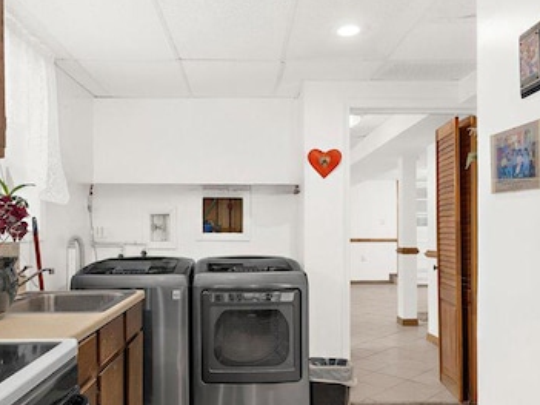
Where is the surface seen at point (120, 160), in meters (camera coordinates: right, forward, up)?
(-1.15, 4.10, 0.31)

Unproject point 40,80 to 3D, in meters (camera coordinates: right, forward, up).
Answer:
(-1.23, 2.88, 0.65)

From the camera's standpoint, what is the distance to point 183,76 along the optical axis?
371 cm

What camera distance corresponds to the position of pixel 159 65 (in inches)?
137

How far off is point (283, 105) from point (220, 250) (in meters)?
1.25

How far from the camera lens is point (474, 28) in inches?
118

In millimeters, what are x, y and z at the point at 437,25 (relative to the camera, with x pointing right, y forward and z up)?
(886, 2959, 928)

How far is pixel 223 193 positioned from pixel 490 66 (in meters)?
2.55

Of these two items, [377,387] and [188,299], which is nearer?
[188,299]

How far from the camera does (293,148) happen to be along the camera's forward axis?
422cm

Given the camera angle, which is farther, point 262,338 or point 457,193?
point 457,193

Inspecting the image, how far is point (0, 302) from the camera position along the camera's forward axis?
1.76 m

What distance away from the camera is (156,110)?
4185 mm

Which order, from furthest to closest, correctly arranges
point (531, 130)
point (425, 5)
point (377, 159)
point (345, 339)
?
point (377, 159) > point (345, 339) > point (425, 5) > point (531, 130)

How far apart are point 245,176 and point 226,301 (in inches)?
52.0

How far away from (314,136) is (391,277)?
8409 millimetres

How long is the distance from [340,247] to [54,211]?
191cm

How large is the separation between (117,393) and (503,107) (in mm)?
1819

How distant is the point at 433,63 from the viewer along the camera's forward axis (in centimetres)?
358

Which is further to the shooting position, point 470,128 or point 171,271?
point 470,128

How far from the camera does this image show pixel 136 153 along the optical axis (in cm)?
412

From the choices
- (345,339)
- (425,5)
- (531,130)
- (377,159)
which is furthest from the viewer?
(377,159)

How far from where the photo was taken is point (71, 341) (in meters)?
1.37
